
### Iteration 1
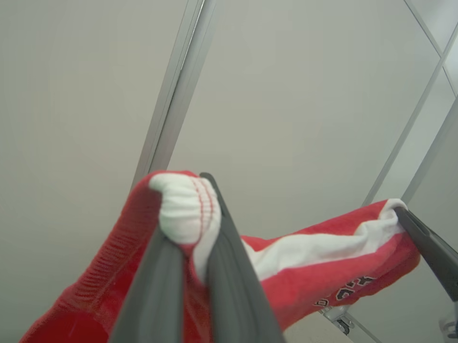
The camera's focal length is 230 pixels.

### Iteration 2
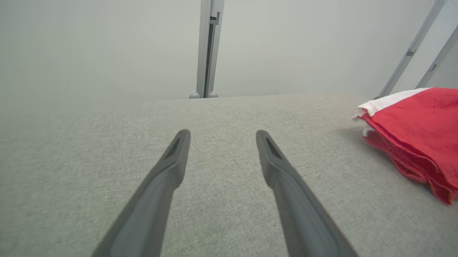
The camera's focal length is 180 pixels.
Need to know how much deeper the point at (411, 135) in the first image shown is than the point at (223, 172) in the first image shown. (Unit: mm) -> About 382 mm
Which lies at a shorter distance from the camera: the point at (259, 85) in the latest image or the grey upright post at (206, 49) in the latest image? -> The grey upright post at (206, 49) in the latest image
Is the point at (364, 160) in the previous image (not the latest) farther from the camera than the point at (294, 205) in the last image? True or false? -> True
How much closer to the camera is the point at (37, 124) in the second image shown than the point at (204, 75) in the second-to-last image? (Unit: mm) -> 247 mm
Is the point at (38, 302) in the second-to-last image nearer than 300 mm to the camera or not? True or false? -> False
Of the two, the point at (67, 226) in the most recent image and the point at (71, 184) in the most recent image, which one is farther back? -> The point at (71, 184) in the most recent image
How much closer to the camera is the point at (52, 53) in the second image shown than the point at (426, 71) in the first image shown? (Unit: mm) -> 453 mm
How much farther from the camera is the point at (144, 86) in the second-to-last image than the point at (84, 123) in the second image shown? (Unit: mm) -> 178 mm
